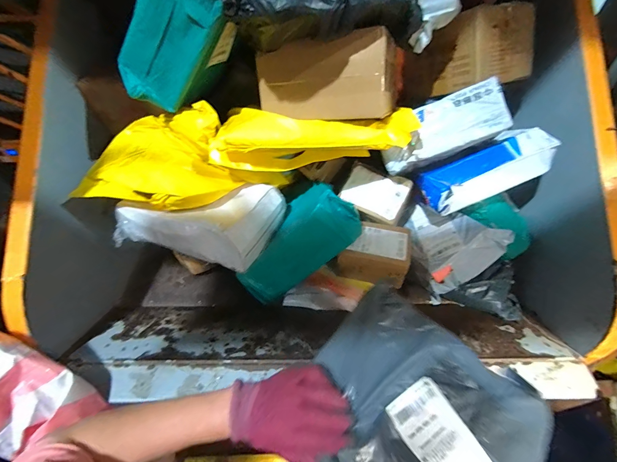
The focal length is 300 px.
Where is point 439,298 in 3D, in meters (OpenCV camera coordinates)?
(0.280, 0.145, 0.642)

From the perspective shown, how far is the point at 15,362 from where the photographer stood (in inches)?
17.32

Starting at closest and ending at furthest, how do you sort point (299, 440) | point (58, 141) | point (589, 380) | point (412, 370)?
point (299, 440) → point (412, 370) → point (589, 380) → point (58, 141)

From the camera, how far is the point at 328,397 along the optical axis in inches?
12.67

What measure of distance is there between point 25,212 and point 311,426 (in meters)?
0.57

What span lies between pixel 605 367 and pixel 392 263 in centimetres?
149.8

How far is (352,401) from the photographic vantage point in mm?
350

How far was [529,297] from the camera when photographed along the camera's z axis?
2.284 feet

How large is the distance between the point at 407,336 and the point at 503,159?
1.319 feet

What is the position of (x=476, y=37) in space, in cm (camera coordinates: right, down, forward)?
(29.6, -34.2, 52.7)

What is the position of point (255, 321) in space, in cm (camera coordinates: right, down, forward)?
(-11.7, 19.9, 65.7)

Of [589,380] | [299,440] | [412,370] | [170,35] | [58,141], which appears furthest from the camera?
[58,141]

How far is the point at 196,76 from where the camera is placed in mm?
510

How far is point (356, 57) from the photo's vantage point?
469mm

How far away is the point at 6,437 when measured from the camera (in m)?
0.42

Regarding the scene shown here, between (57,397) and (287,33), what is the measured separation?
64.5 centimetres

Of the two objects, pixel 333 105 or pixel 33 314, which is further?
pixel 33 314

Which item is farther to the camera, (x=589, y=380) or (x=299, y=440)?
(x=589, y=380)

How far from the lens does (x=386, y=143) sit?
0.54 meters

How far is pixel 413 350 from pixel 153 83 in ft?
1.93

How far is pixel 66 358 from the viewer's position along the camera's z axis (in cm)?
57.0

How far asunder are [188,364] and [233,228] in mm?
270

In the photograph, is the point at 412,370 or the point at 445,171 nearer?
the point at 412,370
